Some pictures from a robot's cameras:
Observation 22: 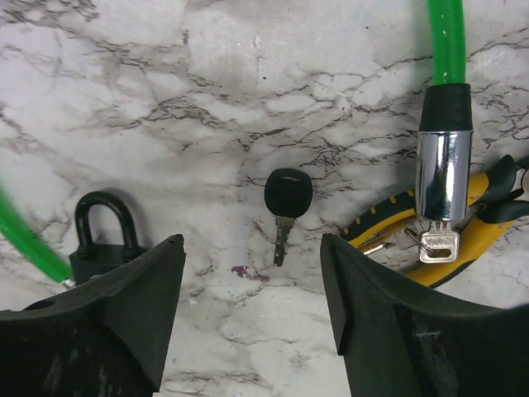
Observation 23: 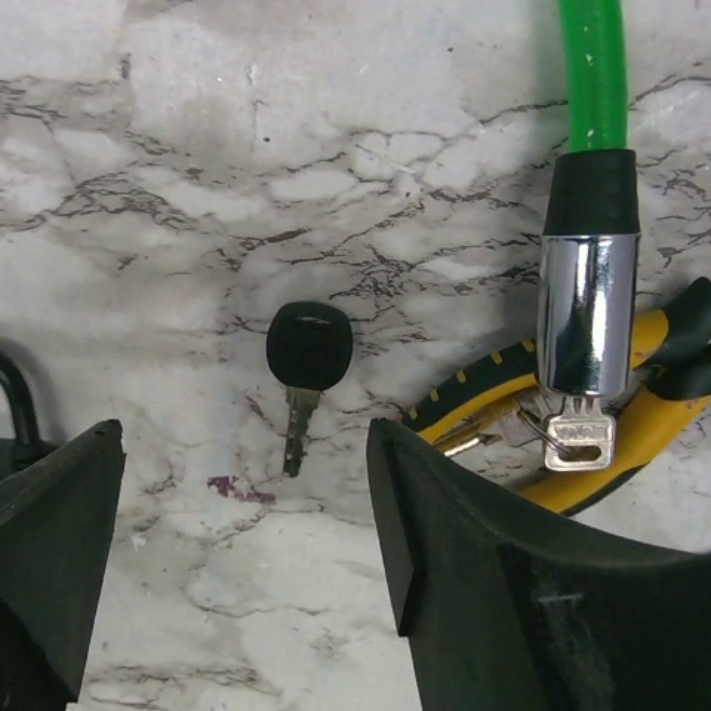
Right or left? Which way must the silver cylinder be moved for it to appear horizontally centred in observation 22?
left
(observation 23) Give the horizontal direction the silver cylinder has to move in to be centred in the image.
left
